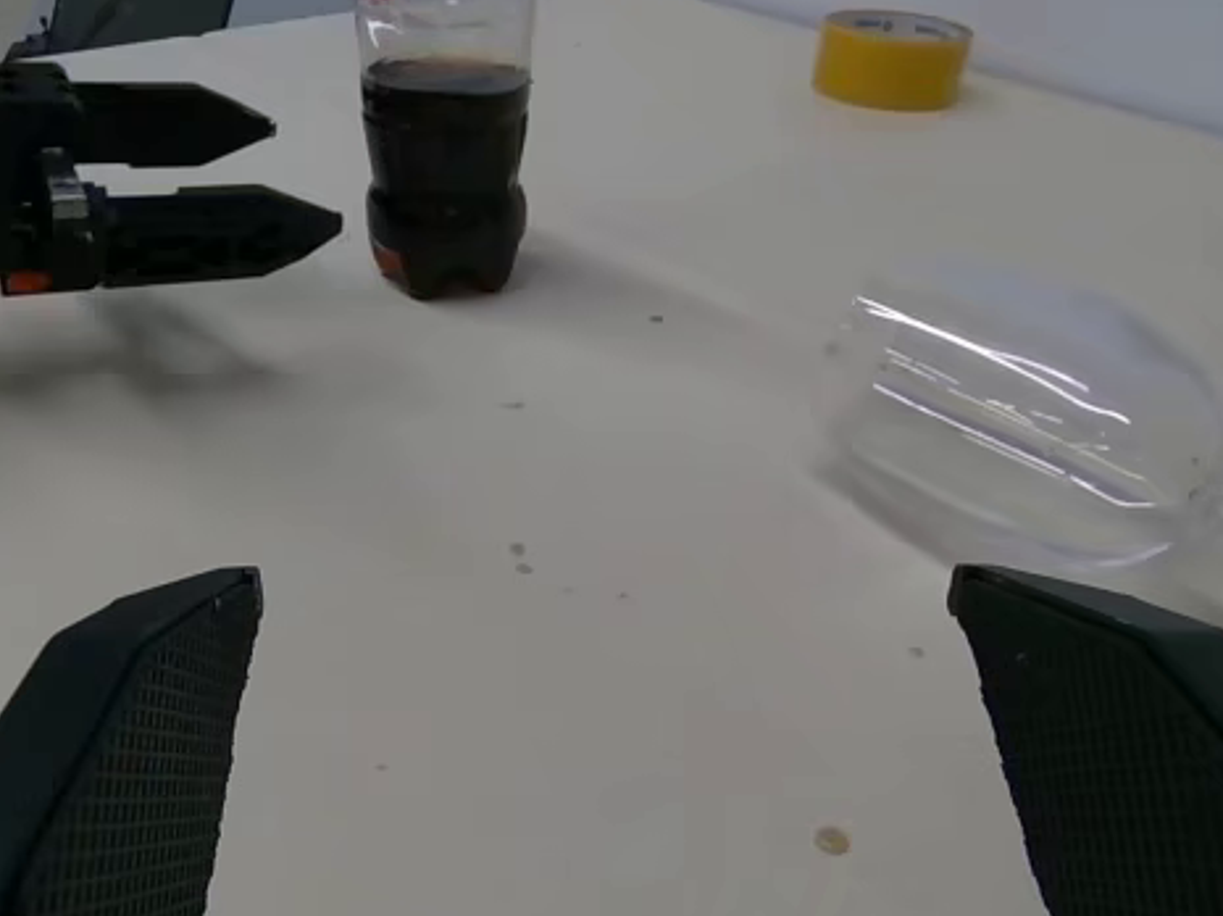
Input: Work out how long the dark drink near column 443, row 117 is.
(A) 0.163 m
(B) 0.040 m
(C) 0.330 m
(D) 0.081 m
Output: D
Input: depth from camera for the dark drink near column 443, row 117
(A) 2.276 m
(B) 1.213 m
(C) 0.345 m
(D) 0.647 m
Output: C
Input: Am I right that the dark drink near column 443, row 117 is wider than 0.1 m?
(A) No
(B) Yes
Output: A
